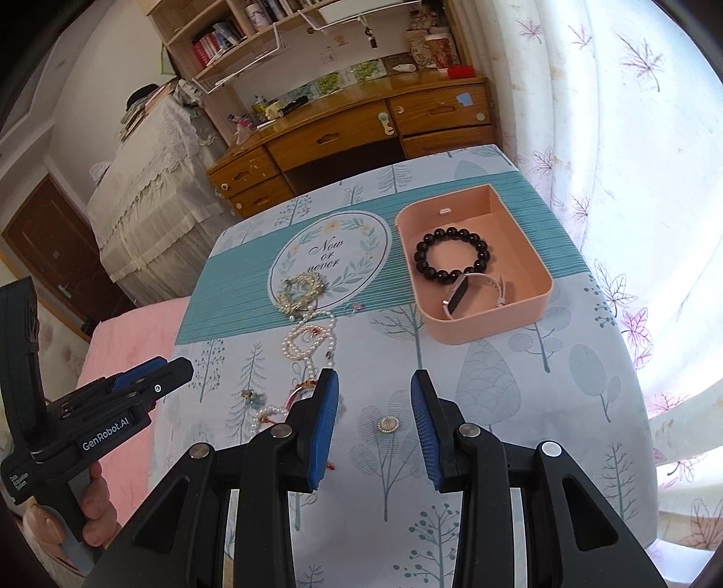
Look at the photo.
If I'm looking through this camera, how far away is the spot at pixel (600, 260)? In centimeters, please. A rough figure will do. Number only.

33

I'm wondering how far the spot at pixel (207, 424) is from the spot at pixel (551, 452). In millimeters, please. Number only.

392

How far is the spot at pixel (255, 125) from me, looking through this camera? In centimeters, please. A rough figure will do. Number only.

113

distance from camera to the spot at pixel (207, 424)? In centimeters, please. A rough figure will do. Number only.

31

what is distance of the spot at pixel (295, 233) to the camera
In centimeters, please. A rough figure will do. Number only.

48

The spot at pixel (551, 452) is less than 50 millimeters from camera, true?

no

